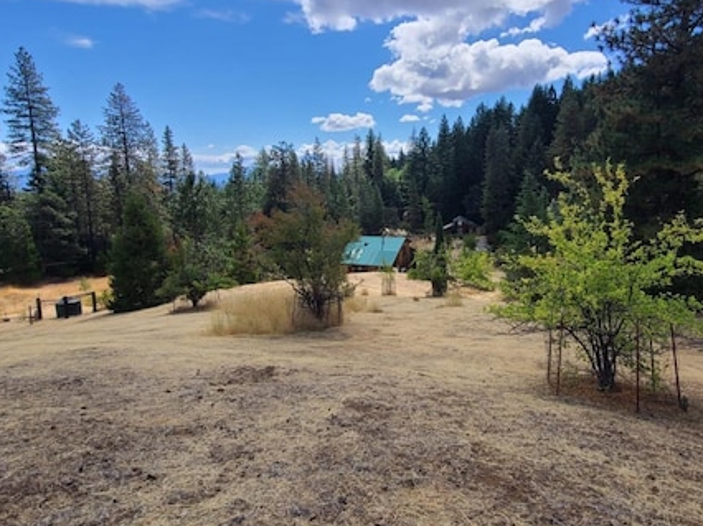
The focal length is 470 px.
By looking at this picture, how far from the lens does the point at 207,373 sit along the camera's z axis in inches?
202

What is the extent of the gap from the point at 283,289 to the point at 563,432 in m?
8.77

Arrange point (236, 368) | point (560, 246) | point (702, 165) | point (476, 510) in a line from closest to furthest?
point (476, 510) < point (560, 246) < point (236, 368) < point (702, 165)

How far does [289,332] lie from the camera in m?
8.79

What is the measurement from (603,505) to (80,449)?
3.05 m

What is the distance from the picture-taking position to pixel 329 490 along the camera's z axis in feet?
8.51

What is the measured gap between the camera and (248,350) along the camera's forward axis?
22.4 ft

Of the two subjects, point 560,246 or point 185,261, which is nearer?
point 560,246

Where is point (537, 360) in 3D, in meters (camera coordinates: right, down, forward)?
(2.48, 1.29, 6.13)

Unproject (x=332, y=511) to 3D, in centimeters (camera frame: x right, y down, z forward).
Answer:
(-7, 117, 239)

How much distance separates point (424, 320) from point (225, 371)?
213 inches

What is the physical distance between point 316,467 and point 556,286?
8.59 feet

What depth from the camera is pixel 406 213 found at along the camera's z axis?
227ft

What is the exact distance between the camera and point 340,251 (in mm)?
9270

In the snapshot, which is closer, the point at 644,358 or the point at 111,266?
the point at 644,358

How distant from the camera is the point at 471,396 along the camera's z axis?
13.7ft

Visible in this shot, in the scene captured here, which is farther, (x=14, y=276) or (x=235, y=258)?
(x=14, y=276)

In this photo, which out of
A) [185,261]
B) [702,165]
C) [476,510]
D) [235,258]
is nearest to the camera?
[476,510]

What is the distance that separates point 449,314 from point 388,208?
6099 cm

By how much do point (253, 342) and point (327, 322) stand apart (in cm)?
179

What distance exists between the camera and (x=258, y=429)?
3518 millimetres

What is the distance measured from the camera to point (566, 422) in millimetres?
3505

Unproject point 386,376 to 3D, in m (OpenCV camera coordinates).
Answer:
(0.39, 1.15, 4.94)
